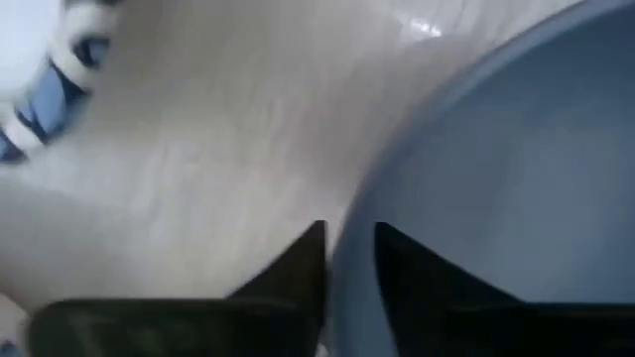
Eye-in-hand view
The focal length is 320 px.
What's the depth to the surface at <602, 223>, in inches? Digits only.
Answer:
5.0
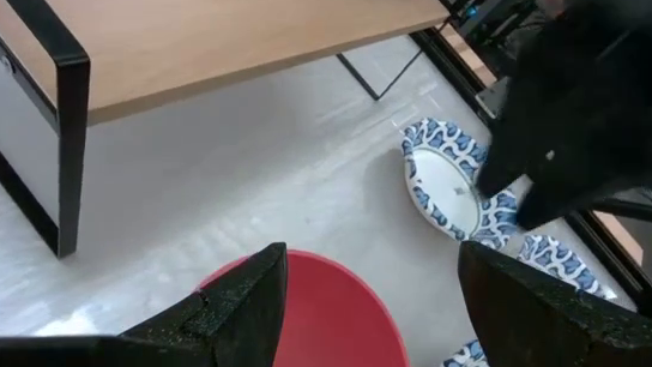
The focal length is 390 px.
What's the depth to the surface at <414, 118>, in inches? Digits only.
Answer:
23.0
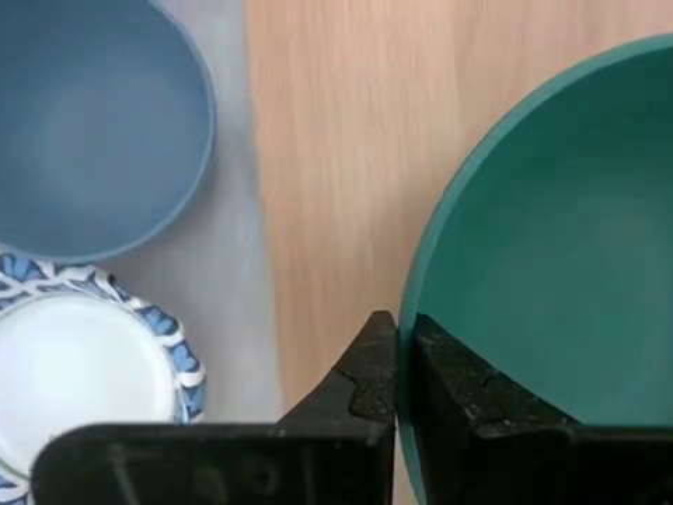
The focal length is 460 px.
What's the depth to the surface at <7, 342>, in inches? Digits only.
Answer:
12.2
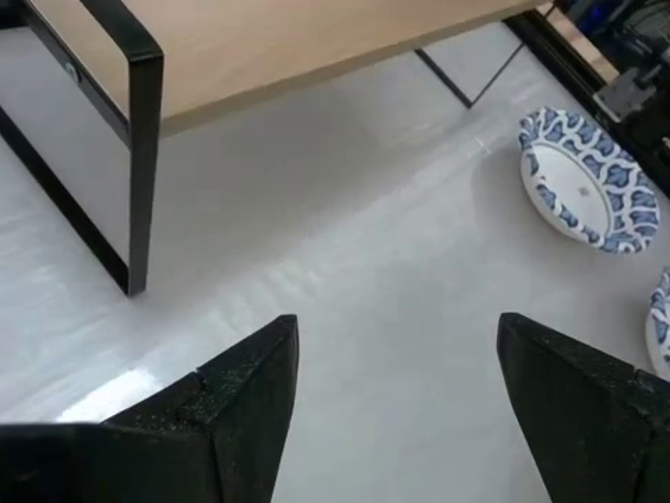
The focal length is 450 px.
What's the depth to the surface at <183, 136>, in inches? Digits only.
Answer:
13.9
